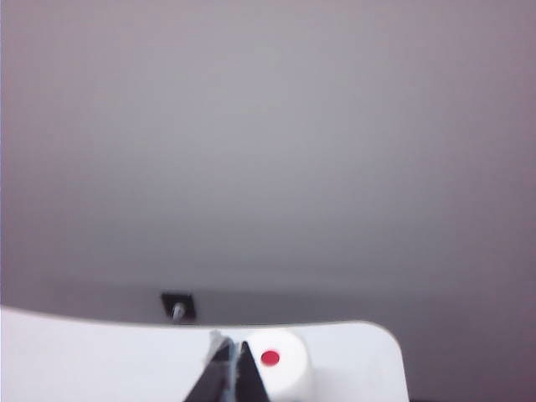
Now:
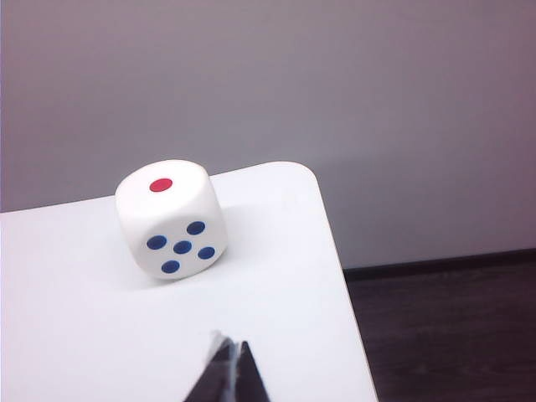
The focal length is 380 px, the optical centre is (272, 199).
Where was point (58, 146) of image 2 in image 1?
[167, 243]
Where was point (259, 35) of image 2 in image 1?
[355, 182]
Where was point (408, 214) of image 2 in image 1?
[484, 357]
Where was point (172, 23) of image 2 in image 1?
[282, 165]
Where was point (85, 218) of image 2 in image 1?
[193, 347]
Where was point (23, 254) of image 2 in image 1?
[142, 375]
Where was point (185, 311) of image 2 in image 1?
out of view
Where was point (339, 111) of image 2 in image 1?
[422, 252]
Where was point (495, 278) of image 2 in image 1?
out of view
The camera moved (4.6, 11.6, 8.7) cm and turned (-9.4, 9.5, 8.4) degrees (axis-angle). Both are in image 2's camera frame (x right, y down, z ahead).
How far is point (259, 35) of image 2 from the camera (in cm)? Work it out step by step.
Match in image 1: (355, 182)
Lens distortion: small
With the camera's turn undone = (355, 182) rotated by (9.4, -9.5, -8.4) degrees = (284, 112)
Parallax in y = 112 - 35 = 77 px
Pixels from centre = 112 - 199 = -87 px
Depth = (focal length * move down - pixels from centre * move ahead) / parallax = (380 * 11.6 - (-87) * 8.7) / 77 = (4408 - (-756.9)) / 77 = 5164.9 / 77 = 67.1 cm
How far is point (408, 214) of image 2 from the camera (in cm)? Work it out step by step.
Match in image 1: (484, 357)
Lens distortion: small
With the camera's turn undone = (484, 357) rotated by (9.4, -9.5, -8.4) degrees = (414, 255)
Parallax in y = 255 - 214 = 41 px
Pixels from centre = 255 - 199 = 56 px
Depth = (focal length * move down - pixels from centre * move ahead) / parallax = (380 * 11.6 - 56 * 8.7) / 41 = (4408 - 487.2) / 41 = 3920.8 / 41 = 95.6 cm
